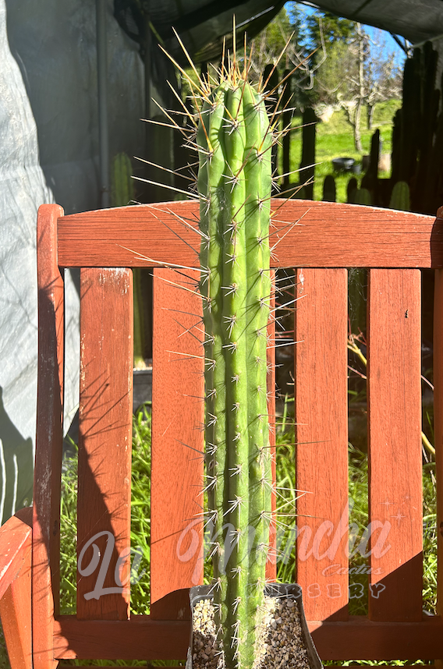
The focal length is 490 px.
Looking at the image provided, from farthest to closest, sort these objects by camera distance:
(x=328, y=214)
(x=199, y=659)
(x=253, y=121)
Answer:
(x=328, y=214) > (x=199, y=659) > (x=253, y=121)

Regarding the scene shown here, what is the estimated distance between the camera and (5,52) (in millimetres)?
1326

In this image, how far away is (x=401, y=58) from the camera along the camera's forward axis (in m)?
2.17

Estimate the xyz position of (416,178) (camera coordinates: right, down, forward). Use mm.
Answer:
(895, -717, 2238)

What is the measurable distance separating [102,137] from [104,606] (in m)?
1.84

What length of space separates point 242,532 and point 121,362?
1.39ft

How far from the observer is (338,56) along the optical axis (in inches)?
87.7

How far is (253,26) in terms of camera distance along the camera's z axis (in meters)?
2.18

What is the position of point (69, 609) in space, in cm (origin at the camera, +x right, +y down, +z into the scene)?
(-44, 80, 142)

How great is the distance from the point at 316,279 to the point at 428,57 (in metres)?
1.78

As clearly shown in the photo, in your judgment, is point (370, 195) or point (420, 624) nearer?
point (420, 624)

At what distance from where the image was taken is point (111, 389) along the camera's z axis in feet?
3.07

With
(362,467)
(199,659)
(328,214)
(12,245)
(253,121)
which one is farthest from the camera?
(362,467)

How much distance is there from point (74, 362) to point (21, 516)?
105 cm

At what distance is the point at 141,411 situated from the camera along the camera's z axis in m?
2.24

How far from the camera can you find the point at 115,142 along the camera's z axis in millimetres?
2215

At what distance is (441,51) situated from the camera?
2.08 m

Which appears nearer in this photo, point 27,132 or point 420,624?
point 420,624

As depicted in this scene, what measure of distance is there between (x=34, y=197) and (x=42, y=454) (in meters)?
0.96

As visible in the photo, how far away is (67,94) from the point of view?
71.6 inches

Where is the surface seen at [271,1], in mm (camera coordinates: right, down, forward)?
(219, -1451, 2125)

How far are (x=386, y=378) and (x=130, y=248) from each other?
539 millimetres

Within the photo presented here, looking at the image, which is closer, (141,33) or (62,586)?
(62,586)
